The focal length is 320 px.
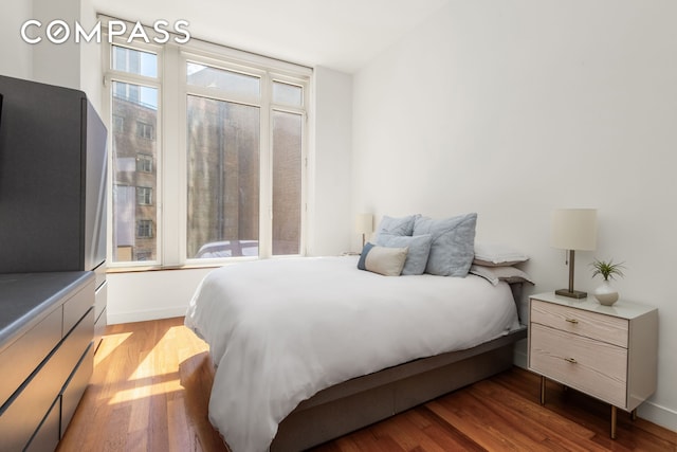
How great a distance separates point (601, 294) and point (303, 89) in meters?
4.00

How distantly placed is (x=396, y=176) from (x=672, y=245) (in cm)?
234

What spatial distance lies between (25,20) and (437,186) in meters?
3.56

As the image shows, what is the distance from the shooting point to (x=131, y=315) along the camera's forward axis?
129 inches

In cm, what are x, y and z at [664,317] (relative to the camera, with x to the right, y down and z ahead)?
(176, 49, 173)

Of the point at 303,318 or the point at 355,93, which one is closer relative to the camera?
the point at 303,318

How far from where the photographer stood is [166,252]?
141 inches

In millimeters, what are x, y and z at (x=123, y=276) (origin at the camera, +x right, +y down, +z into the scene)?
(-2179, 514, 3254)

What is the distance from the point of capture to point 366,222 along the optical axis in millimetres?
3855

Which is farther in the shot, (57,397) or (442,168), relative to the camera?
(442,168)

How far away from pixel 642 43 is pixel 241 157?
12.0ft

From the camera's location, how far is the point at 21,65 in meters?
2.33

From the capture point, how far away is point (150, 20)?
3.31 meters

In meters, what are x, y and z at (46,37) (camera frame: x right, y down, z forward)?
(-2.32, -1.49, 2.54)

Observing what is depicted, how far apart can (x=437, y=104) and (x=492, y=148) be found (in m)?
0.80

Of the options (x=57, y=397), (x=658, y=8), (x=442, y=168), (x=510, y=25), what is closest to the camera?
(x=57, y=397)

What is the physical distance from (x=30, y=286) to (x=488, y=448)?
214 centimetres

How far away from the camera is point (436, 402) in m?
1.89

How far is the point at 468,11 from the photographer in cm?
281

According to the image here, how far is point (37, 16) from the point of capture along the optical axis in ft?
8.29

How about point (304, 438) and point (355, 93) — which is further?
point (355, 93)

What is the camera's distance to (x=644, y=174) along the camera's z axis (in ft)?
5.90

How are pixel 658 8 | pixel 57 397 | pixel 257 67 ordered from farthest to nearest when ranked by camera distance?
pixel 257 67
pixel 658 8
pixel 57 397
